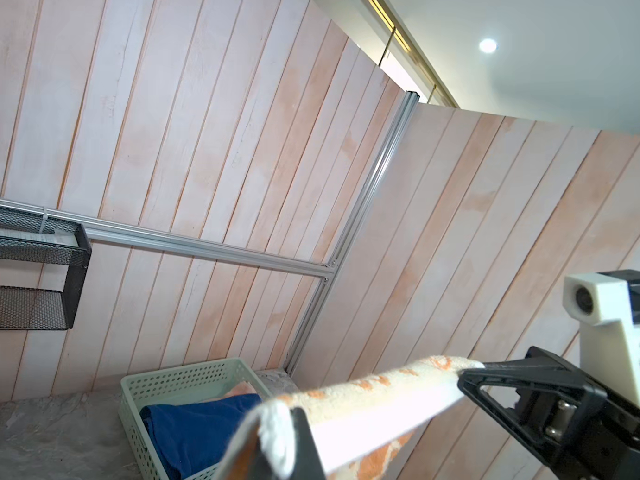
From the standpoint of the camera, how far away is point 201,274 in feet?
2.481

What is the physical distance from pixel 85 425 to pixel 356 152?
91.4 cm

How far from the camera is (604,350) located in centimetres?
25.5

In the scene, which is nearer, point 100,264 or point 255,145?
point 100,264

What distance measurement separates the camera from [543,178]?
31.24 inches

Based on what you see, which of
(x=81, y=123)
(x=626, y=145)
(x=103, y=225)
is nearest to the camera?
(x=81, y=123)

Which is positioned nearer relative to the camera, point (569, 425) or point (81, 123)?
point (569, 425)

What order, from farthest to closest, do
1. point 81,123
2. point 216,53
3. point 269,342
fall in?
1. point 269,342
2. point 216,53
3. point 81,123

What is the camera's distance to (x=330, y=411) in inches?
4.60

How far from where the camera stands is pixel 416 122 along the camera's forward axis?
99.4 centimetres

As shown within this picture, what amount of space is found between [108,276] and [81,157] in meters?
0.229

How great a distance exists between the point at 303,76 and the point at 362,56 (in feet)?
0.645

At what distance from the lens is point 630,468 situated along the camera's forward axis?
21.7cm

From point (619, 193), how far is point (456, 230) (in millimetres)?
304

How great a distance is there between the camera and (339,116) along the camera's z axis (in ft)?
2.838

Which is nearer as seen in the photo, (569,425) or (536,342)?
(569,425)

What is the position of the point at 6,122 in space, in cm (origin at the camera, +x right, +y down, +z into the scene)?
(-47.0, -16.6, 41.7)

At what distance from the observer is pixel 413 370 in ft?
0.729

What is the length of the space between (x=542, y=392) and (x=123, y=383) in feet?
2.283

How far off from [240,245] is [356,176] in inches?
16.79

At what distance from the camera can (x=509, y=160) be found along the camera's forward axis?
84.0 cm

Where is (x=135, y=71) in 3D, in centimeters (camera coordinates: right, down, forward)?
(-32.1, -27.3, 51.0)

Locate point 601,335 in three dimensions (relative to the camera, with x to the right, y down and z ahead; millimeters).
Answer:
(207, 67, 256)
